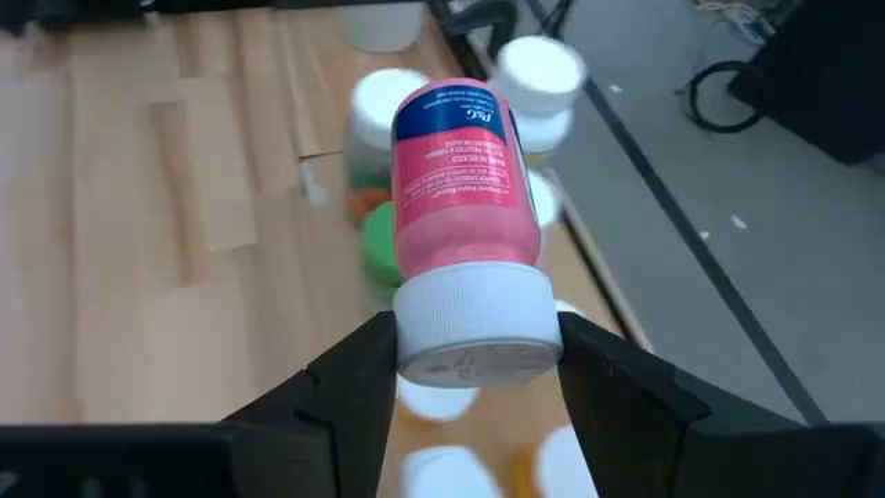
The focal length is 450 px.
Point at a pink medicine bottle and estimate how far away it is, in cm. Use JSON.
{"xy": [474, 305], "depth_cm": 8.9}
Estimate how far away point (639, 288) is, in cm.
136.6
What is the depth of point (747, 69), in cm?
173.9
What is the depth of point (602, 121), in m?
1.695
